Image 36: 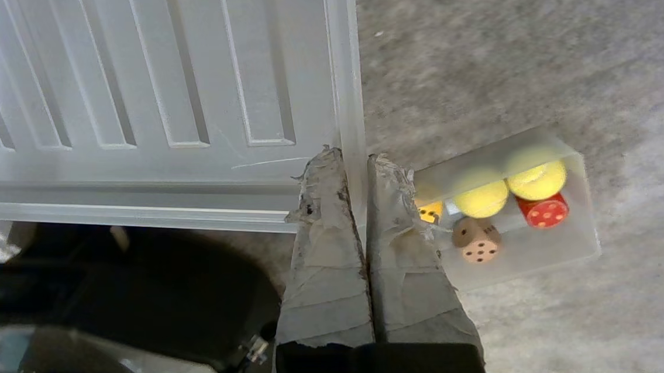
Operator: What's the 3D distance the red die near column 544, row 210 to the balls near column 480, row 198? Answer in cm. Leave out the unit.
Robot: 8.9
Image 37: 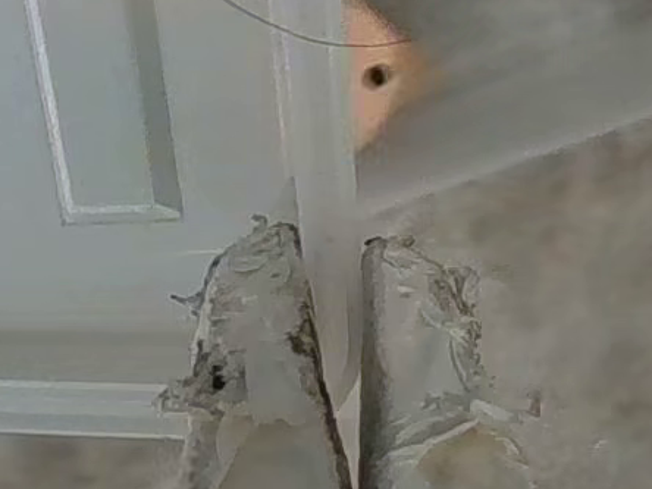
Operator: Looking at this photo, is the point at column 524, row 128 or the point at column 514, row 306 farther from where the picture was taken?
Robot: point at column 514, row 306
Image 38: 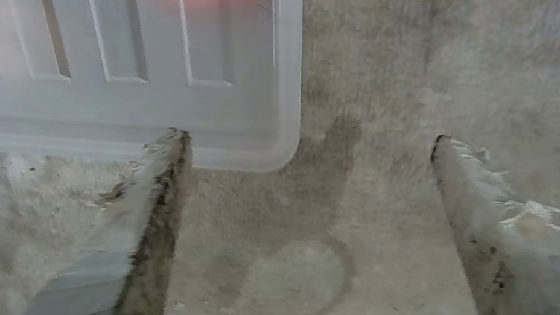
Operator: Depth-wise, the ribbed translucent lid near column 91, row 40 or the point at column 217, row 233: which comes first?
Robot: ribbed translucent lid near column 91, row 40
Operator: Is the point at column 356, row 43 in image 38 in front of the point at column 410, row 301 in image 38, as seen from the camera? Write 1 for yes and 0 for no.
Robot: 1
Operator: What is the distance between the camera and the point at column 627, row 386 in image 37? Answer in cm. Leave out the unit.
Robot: 42.3
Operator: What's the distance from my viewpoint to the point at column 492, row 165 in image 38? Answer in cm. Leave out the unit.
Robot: 22.9
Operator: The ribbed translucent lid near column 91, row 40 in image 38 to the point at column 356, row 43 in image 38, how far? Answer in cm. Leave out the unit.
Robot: 13.8
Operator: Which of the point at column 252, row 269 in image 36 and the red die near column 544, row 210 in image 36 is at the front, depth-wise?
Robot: red die near column 544, row 210 in image 36
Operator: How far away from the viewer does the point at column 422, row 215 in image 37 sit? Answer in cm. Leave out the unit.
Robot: 39.5
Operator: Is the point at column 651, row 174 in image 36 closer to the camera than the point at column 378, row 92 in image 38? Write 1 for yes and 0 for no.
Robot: 0
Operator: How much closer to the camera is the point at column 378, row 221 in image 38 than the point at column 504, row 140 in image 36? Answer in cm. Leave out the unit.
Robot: 22.4
